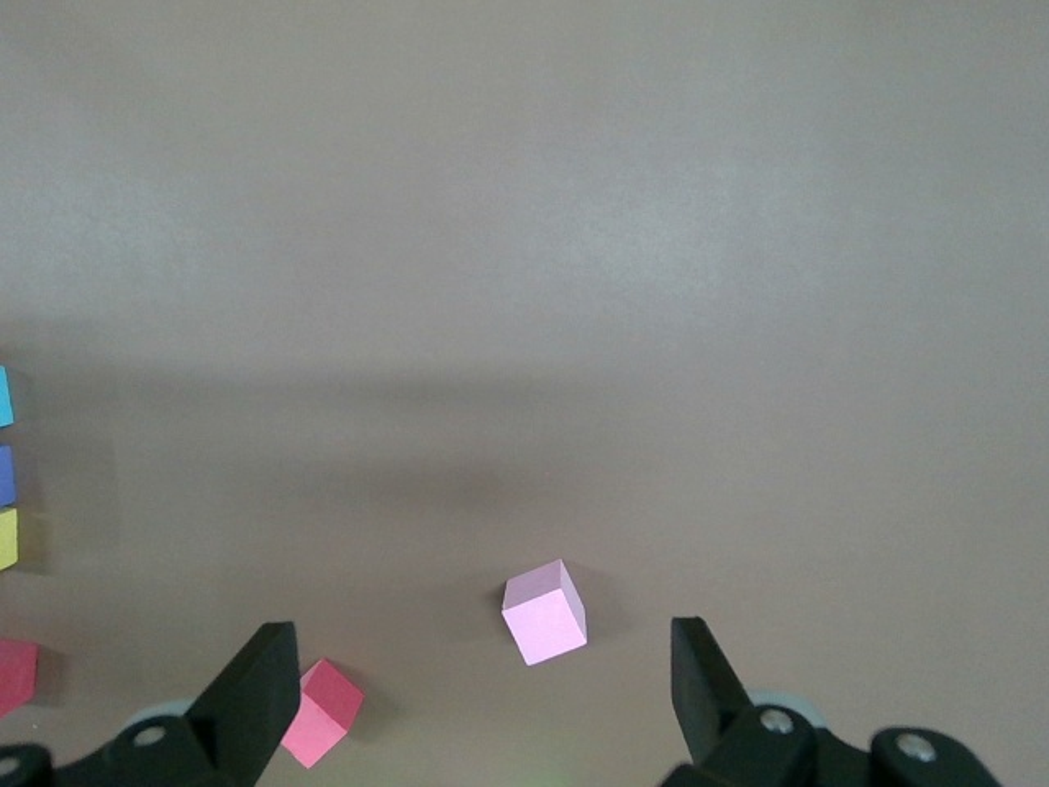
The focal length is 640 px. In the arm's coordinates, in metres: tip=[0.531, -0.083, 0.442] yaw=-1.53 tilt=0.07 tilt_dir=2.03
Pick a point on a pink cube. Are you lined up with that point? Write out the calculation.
Pink cube: pixel (544, 614)
Spot straight below the gripper: (543, 390)
Offset right in the image: about 0.001 m
Offset up in the image: about -0.196 m
Image right, in the arm's axes = (cos(yaw), sin(yaw)) = (cos(-1.53), sin(-1.53)) = (0.041, -0.999)
Image up, in the arm's axes = (-sin(yaw), cos(yaw)) = (0.999, 0.041)
Move = offset right * image right + offset up * image up = 0.001 * (0.041, -0.999) + (-0.196) * (0.999, 0.041) = (-0.196, -0.009) m
New position = tip + move = (0.531, -0.083) + (-0.196, -0.009) = (0.335, -0.092) m
Length of the move = sqrt((-0.196)^2 + (-0.009)^2) = 0.196 m
Lined up (within 0.02 m)? 0.196 >= 0.02, so no
